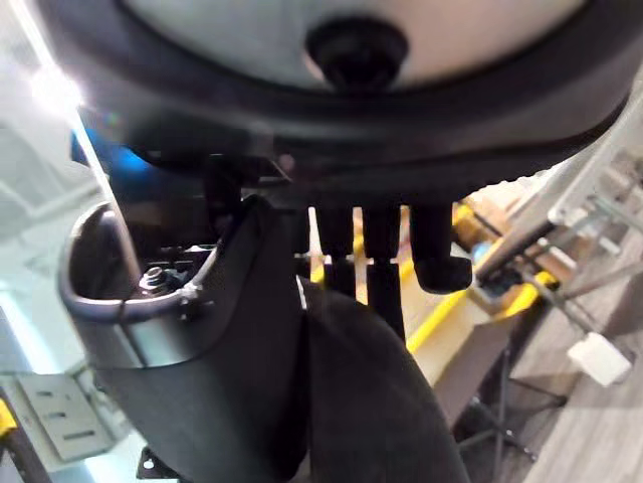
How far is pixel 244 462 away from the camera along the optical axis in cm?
6.4

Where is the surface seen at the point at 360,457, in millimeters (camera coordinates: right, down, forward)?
(7, 43, 62)

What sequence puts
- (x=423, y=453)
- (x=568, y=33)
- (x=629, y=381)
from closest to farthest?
1. (x=568, y=33)
2. (x=423, y=453)
3. (x=629, y=381)

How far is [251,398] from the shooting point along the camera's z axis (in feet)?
0.197

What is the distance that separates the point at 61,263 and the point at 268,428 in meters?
0.052

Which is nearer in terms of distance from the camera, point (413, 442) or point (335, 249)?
point (413, 442)

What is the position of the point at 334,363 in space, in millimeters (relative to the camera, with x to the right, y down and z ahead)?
(2, 28, 72)

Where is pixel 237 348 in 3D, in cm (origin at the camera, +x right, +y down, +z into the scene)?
(-1.7, 1.9, 5.6)

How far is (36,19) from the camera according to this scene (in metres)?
0.048

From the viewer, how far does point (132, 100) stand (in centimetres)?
5.3

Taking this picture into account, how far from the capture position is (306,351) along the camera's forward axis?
0.074 meters

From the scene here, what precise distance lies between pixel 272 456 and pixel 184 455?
0.018 meters

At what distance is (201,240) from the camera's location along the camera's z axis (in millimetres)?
66

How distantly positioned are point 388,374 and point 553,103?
6.4cm

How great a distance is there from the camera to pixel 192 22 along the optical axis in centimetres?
4.7

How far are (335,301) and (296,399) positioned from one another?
1.03 inches

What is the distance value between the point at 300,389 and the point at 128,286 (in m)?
0.044

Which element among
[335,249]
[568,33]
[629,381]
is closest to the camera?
[568,33]

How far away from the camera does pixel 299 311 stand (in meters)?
0.076

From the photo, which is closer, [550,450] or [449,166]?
[449,166]

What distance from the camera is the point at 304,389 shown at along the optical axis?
7.2 centimetres

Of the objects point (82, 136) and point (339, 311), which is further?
point (339, 311)
